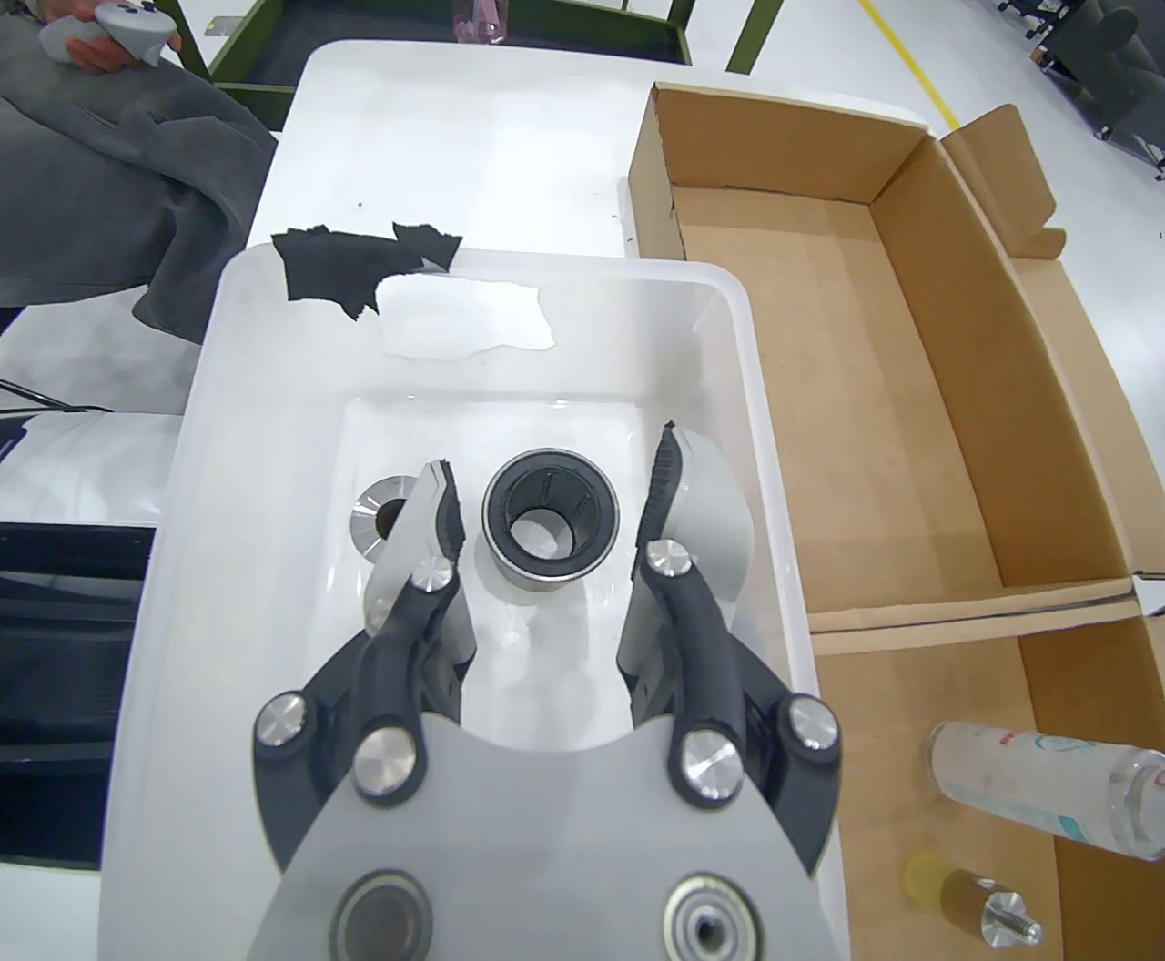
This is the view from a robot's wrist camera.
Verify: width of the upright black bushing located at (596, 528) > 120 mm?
no

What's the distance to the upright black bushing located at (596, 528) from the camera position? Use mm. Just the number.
165

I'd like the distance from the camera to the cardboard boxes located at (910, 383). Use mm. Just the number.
285

